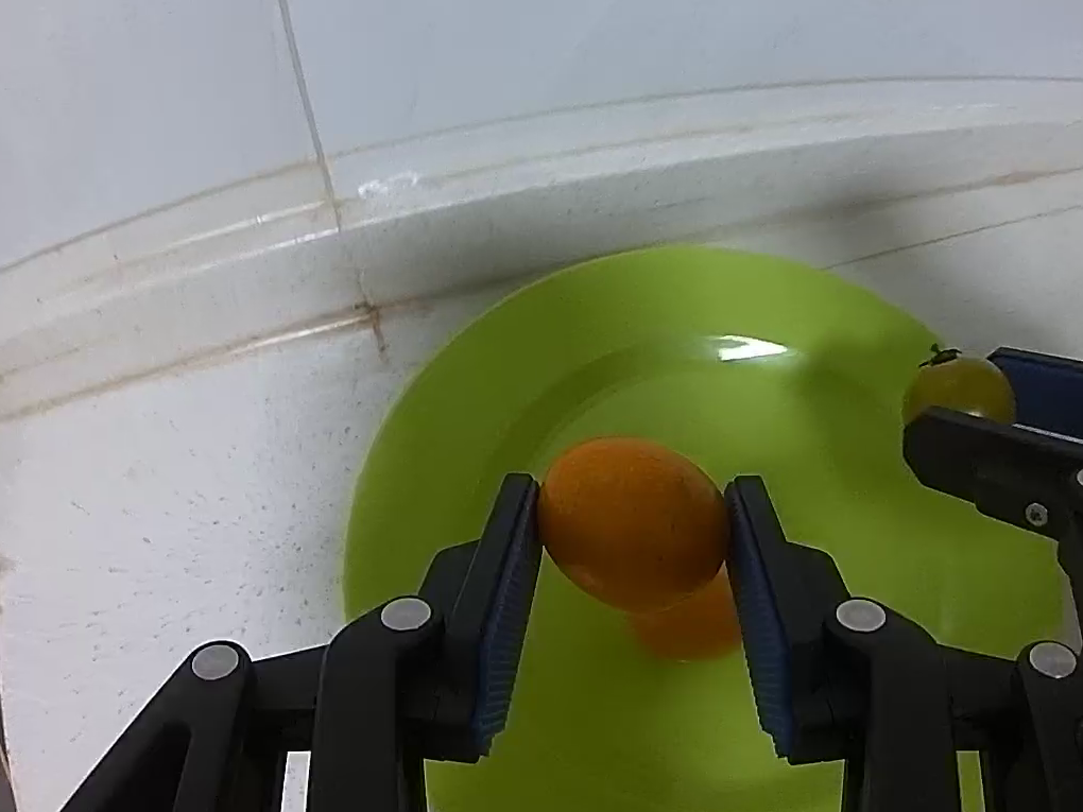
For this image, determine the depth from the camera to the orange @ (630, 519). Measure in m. approximately 0.099 metres
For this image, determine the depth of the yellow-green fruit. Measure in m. approximately 0.139 metres
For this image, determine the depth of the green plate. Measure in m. approximately 0.135 metres
